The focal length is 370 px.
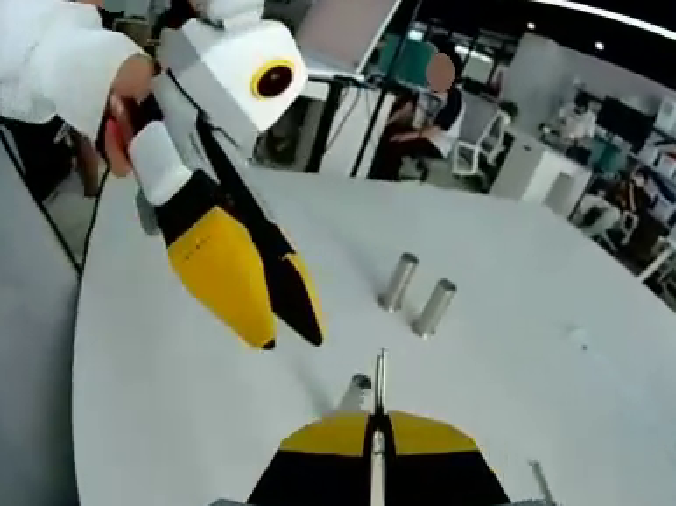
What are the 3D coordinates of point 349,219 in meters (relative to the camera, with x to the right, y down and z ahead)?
(0.017, -0.049, 0.543)

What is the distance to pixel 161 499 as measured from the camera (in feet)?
0.554

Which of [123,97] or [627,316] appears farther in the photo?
[627,316]

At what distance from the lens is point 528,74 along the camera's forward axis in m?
4.312

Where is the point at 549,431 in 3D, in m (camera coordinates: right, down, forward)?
(0.205, 0.178, 0.291)

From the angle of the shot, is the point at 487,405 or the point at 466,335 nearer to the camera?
the point at 487,405

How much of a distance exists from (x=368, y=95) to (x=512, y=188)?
1.953 m

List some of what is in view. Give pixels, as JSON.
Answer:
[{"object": "thin cotter pin", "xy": [380, 379]}]

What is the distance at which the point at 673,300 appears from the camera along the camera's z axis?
2936mm

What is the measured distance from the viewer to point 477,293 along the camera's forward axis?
1.551 feet

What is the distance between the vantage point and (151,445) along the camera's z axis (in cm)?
19.7

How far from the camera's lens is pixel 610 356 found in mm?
430

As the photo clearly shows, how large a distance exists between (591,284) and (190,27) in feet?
2.563

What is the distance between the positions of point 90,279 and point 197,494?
0.732 ft

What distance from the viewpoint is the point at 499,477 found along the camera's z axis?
0.789ft

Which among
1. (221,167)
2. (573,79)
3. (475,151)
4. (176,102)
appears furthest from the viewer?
(573,79)

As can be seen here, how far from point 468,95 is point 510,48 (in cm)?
284.2

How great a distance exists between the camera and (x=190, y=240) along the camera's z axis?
130 mm
